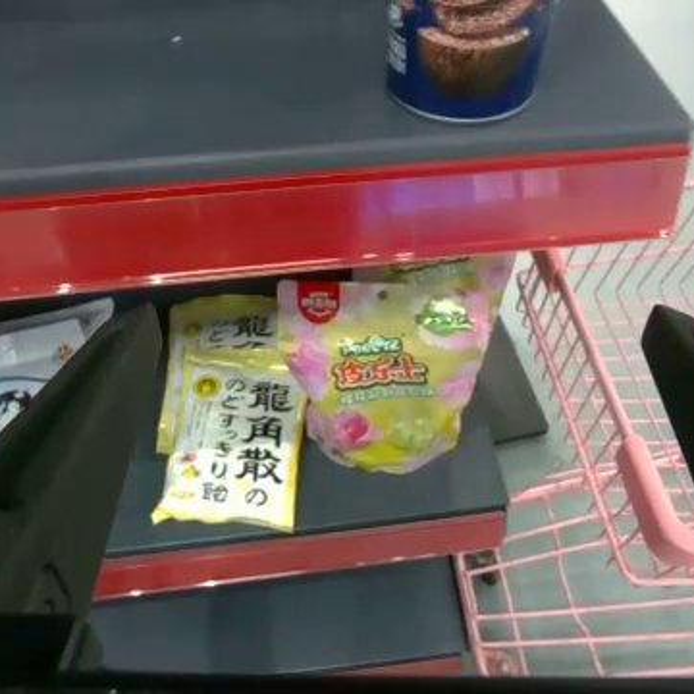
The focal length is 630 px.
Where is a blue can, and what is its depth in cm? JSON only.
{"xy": [469, 47], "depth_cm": 23.3}
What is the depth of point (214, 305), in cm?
71.7
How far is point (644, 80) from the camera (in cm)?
27.5
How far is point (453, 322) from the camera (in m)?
0.50
